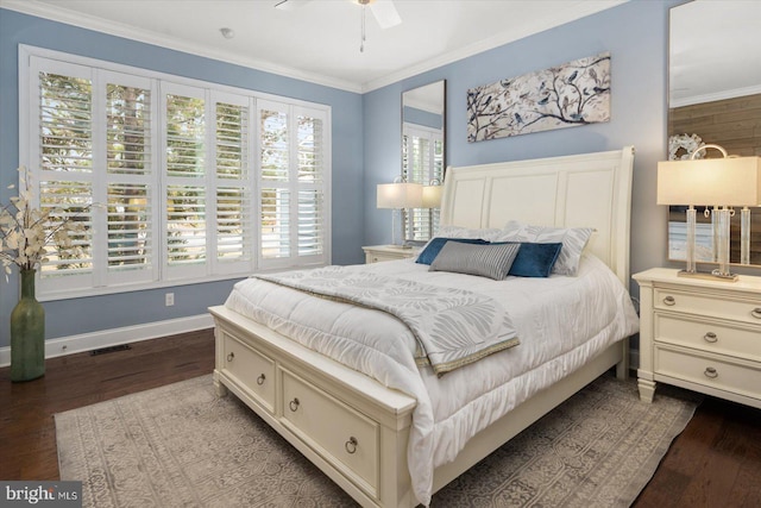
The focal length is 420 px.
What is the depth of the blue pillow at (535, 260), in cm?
267.8
